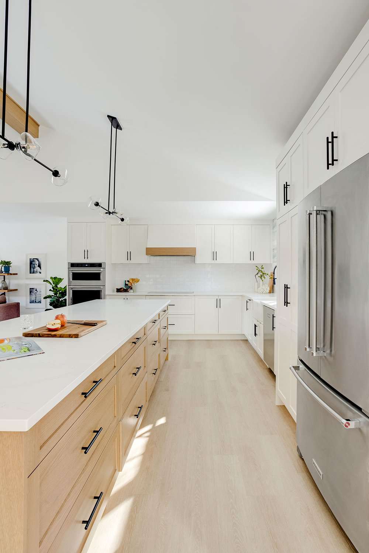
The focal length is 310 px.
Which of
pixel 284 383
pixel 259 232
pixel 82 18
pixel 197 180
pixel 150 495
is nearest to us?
pixel 150 495

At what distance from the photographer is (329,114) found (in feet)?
5.57

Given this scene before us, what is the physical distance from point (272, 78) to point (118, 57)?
1.23m

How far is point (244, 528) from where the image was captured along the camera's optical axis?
1.47 metres

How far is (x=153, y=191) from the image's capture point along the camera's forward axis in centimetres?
473

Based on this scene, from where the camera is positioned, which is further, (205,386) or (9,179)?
(9,179)

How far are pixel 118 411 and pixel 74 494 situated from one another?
1.99 ft

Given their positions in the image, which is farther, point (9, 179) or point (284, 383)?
point (9, 179)

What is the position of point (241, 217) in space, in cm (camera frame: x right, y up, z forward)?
(105, 109, 568)

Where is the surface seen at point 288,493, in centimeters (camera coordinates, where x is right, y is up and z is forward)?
(57, -120, 170)

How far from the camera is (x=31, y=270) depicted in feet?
24.1

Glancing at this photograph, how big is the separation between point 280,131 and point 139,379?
242 cm

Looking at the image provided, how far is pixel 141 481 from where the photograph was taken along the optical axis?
1809 millimetres

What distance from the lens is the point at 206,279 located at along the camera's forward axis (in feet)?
20.2

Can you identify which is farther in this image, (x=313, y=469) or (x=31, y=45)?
(x=31, y=45)

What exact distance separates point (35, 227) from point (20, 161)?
275 cm

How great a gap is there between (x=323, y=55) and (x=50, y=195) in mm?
4167

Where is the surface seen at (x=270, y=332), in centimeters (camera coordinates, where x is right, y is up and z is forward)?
(99, -64, 354)

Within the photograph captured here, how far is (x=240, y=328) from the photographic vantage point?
217 inches

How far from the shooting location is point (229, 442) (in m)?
2.23

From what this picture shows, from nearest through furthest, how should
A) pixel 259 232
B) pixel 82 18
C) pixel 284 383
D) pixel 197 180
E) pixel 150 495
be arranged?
1. pixel 150 495
2. pixel 82 18
3. pixel 284 383
4. pixel 197 180
5. pixel 259 232

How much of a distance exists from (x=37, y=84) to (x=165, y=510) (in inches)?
161

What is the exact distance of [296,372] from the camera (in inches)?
79.1
